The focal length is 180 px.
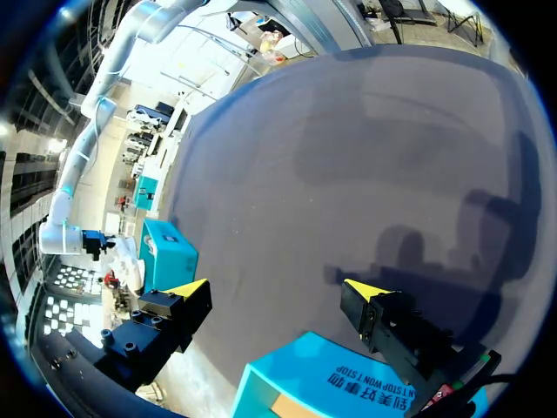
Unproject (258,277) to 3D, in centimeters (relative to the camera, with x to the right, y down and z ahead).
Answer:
(-3.5, 13.0, 35.7)

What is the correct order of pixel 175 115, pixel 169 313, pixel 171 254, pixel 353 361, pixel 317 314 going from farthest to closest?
pixel 175 115 > pixel 171 254 > pixel 317 314 > pixel 353 361 > pixel 169 313

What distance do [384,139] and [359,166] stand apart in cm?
6.6

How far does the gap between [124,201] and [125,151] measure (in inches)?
79.80

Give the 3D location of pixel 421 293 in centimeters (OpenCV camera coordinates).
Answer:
(19.4, 10.7, 17.0)

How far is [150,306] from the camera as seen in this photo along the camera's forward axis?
60 mm

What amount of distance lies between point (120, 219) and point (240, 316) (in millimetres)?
8006

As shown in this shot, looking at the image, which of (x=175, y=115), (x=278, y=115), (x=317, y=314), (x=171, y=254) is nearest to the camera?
(x=317, y=314)

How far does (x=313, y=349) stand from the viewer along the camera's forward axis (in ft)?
0.68

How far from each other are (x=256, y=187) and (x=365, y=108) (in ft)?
0.94

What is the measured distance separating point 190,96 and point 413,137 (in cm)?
436.5

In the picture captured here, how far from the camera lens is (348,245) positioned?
25.7cm

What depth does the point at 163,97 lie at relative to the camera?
132.76 inches

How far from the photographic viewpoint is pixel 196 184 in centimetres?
64.5

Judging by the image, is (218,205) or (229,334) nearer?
(229,334)

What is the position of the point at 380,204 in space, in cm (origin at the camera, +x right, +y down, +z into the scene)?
(15.2, -1.3, 23.6)

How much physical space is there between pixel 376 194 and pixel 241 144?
39.3 cm

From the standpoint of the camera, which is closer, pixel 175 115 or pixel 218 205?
pixel 218 205

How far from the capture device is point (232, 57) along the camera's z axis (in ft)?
8.28

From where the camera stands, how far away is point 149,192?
1.32 meters

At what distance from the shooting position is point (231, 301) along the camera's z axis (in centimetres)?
39.9

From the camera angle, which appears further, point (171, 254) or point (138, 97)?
point (138, 97)

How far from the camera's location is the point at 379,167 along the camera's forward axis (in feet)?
0.80
